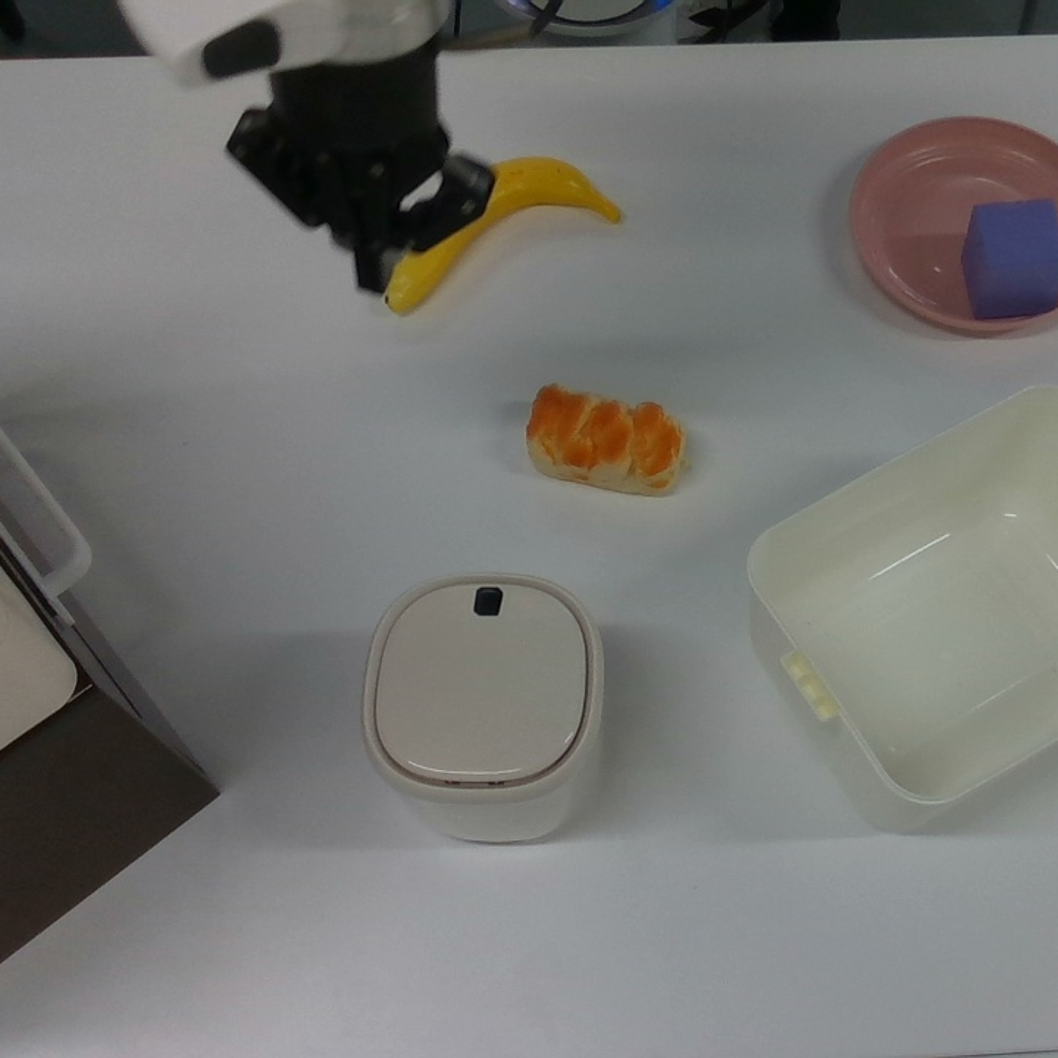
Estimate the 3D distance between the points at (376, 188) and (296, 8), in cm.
12.6
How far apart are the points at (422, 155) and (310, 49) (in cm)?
9.5
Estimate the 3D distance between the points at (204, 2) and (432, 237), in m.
0.175
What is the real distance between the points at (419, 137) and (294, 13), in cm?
10.4
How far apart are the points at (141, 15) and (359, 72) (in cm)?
8.5
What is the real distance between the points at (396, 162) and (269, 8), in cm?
12.3
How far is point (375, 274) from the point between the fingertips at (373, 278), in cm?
2.2
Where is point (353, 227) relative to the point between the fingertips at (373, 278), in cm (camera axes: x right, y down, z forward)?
0.2, -1.6, -5.0
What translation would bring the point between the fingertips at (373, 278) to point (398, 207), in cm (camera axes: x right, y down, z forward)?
2.2, -2.8, -4.0
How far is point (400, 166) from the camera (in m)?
0.611
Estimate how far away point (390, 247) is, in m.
0.668
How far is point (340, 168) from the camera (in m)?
0.620
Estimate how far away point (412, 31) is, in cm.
52.7
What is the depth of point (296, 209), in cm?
64.9
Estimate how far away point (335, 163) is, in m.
0.612
